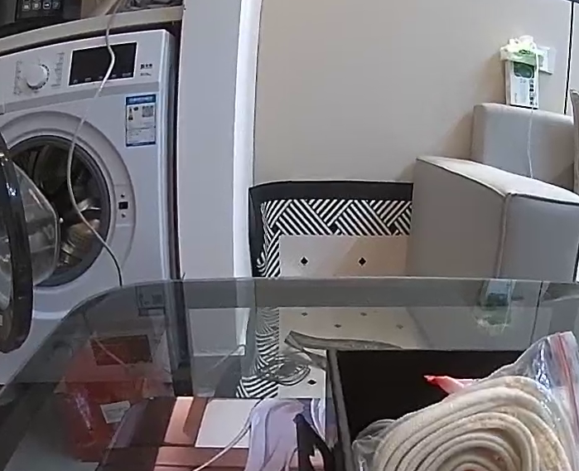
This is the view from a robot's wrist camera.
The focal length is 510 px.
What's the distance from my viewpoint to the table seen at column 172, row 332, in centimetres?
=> 44.7
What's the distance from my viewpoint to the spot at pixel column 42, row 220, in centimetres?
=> 89.1
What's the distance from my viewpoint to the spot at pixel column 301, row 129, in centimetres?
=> 162.6
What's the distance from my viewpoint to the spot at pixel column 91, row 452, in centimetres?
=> 26.6
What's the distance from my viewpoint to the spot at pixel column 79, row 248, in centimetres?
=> 111.3
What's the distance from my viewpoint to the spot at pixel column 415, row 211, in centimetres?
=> 158.1
